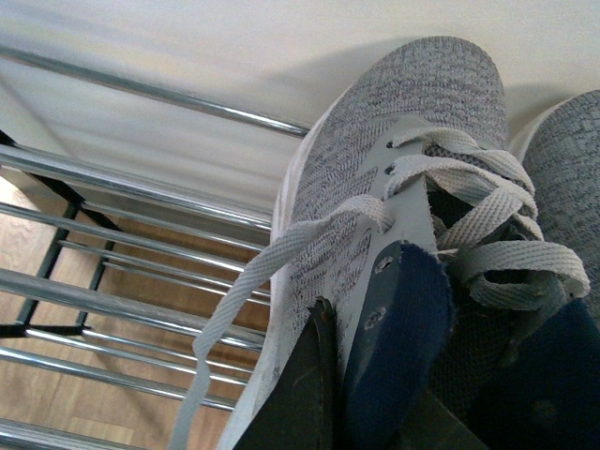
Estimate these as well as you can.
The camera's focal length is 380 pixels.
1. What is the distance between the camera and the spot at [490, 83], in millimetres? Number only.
162
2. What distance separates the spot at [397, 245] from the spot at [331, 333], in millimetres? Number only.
23
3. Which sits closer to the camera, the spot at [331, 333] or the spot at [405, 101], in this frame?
spot at [331, 333]
